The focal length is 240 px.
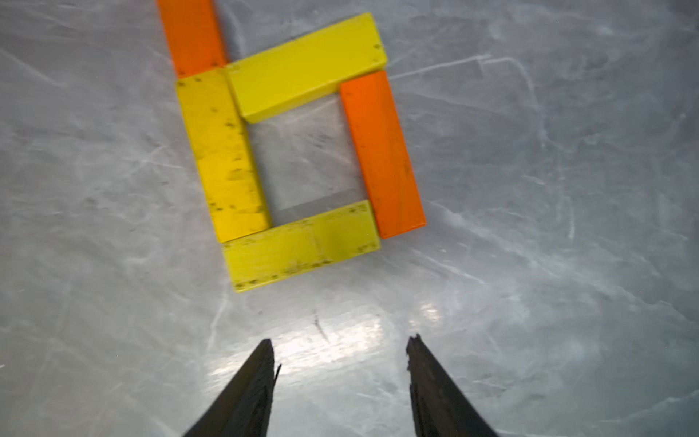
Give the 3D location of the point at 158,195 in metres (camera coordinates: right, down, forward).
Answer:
(-0.116, -0.011, 0.155)

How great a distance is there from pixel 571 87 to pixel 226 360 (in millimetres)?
283

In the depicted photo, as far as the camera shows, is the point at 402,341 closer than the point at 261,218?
No

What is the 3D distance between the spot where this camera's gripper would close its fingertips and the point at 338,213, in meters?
0.071

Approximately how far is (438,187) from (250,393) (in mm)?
143

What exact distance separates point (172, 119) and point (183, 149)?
1.9cm

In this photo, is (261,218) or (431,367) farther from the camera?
(261,218)

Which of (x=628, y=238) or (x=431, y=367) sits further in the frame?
(x=628, y=238)

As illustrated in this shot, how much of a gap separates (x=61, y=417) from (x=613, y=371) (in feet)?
1.202

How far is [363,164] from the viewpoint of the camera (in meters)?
0.145

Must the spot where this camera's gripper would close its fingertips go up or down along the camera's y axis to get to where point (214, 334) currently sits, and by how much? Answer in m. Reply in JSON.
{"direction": "down", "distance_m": 0.022}

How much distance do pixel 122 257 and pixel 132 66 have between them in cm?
11.2

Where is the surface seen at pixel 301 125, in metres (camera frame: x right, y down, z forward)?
(-0.026, -0.052, 0.157)

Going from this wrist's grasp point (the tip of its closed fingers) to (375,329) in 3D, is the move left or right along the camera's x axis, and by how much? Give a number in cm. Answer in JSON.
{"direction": "right", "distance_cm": 2.1}

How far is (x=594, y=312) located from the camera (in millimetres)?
168

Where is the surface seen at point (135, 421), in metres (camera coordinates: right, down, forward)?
(-0.133, 0.125, 0.157)

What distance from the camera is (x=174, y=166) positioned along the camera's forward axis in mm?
155

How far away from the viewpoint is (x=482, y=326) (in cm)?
16.5

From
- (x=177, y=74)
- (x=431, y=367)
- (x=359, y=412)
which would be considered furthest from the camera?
(x=359, y=412)

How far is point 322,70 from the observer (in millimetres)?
142

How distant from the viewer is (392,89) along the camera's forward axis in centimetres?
15.9

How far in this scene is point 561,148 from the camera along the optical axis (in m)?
0.164

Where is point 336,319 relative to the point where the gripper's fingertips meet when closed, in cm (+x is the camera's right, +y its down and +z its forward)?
(-0.4, 1.4, 6.6)

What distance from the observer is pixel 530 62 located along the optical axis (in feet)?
0.532

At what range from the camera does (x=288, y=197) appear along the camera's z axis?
0.158m

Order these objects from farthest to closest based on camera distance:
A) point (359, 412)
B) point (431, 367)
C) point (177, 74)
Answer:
point (359, 412) > point (177, 74) > point (431, 367)

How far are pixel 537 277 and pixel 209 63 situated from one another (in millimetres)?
242
